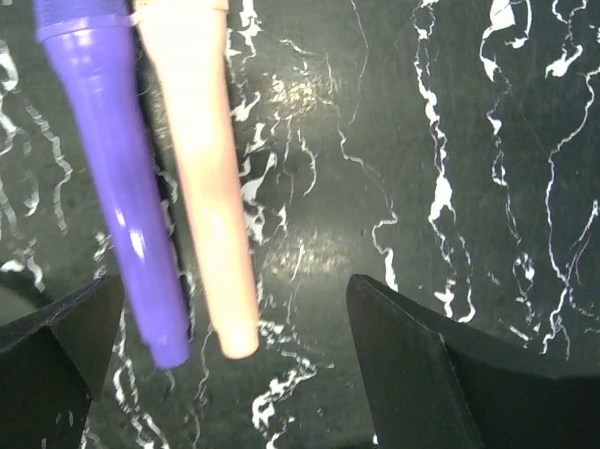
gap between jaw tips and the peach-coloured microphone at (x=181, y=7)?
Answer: I estimate 13.7 cm.
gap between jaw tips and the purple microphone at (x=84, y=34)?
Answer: I estimate 14.5 cm.
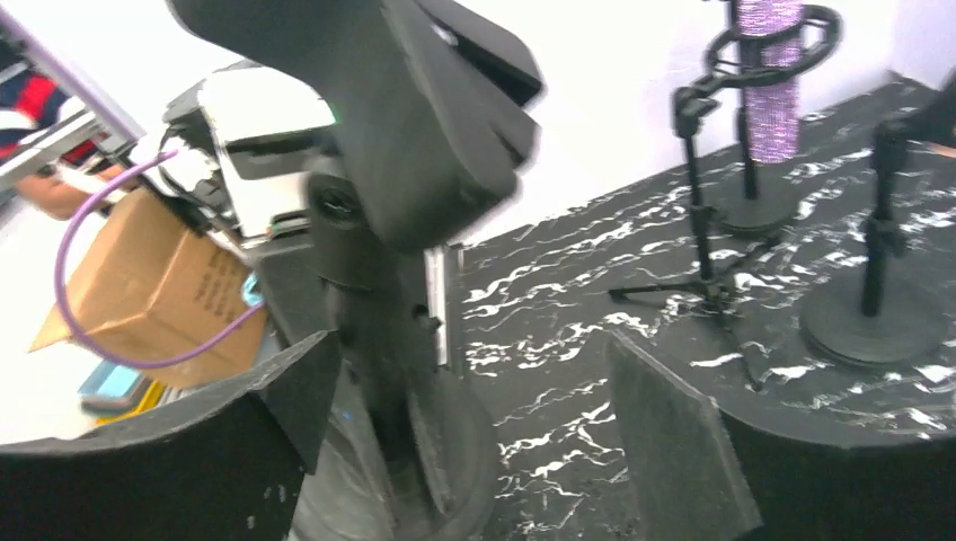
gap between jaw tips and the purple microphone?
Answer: I estimate 41.3 cm.
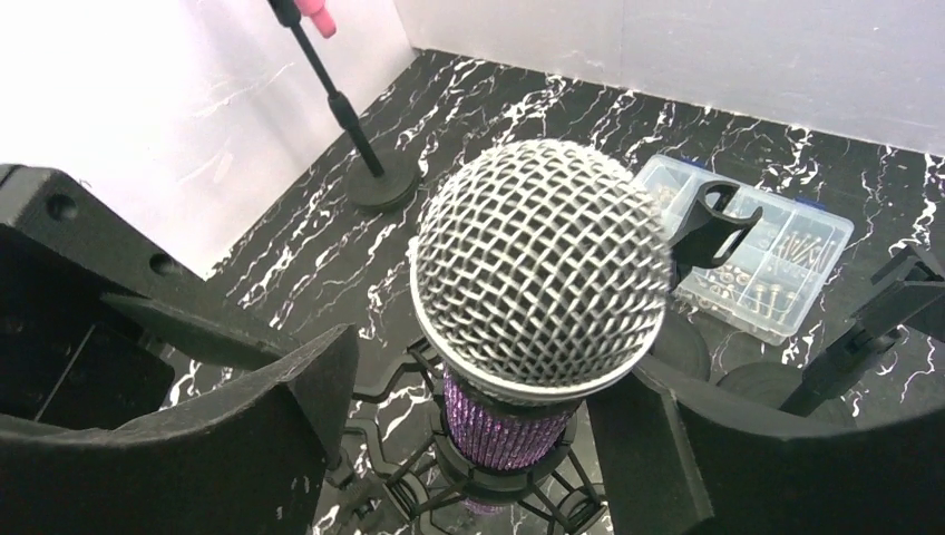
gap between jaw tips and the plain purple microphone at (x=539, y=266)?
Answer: I estimate 7.4 cm.
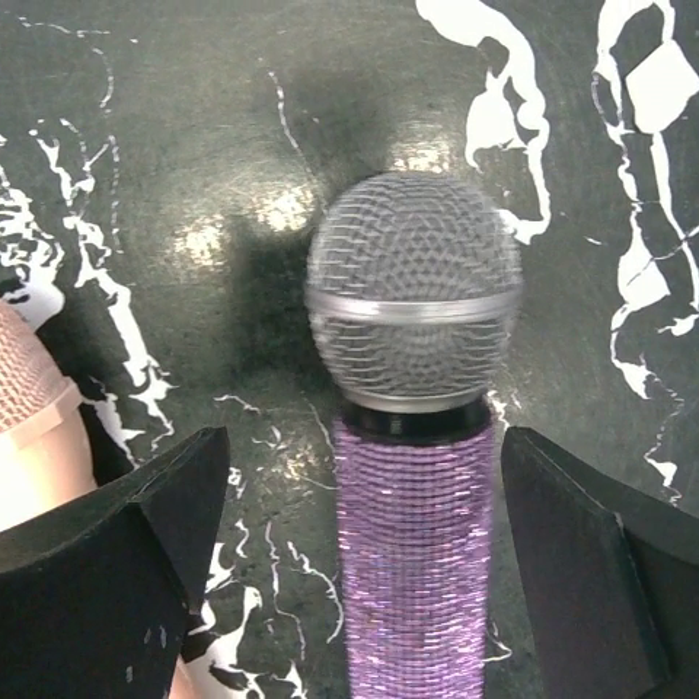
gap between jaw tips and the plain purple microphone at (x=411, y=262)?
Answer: I estimate 4.4 cm.
